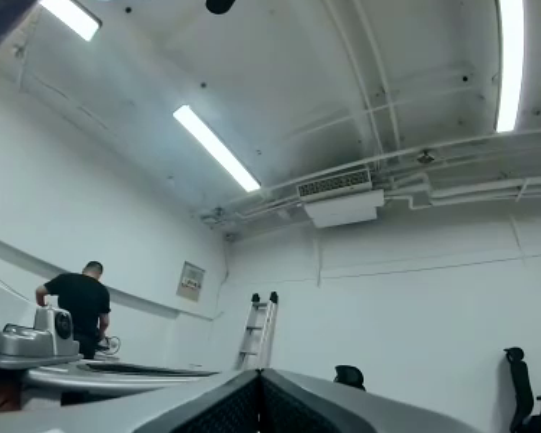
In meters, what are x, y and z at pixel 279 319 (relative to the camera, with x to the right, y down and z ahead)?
(0.124, 1.368, 2.675)

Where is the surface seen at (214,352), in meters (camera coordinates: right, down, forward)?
(-0.860, 2.039, 2.798)

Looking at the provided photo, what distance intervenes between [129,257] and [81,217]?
0.728m

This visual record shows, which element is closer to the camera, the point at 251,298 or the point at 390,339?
the point at 390,339

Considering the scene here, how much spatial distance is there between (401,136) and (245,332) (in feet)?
10.441

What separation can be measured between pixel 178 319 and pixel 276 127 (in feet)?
9.261

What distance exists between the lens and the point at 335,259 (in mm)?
2805

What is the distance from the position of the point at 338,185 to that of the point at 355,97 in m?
0.936

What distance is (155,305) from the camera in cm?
249.3

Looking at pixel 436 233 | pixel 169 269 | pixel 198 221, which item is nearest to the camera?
pixel 436 233

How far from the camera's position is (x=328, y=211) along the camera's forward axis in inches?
105.80

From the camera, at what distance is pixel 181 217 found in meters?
3.179

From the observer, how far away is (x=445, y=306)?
1816 millimetres

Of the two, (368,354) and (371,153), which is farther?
(371,153)

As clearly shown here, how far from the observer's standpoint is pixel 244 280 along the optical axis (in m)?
3.353

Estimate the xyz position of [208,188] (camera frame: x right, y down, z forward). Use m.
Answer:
(-0.911, -0.432, 3.196)

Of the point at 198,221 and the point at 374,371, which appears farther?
the point at 198,221

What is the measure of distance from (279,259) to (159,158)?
2221 millimetres

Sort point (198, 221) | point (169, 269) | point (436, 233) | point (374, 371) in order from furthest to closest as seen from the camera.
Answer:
1. point (198, 221)
2. point (169, 269)
3. point (436, 233)
4. point (374, 371)

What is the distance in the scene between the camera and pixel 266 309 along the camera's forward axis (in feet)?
9.213

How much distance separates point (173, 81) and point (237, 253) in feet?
8.970

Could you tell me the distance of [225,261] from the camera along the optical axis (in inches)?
148.19

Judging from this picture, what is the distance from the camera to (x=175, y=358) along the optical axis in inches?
96.59
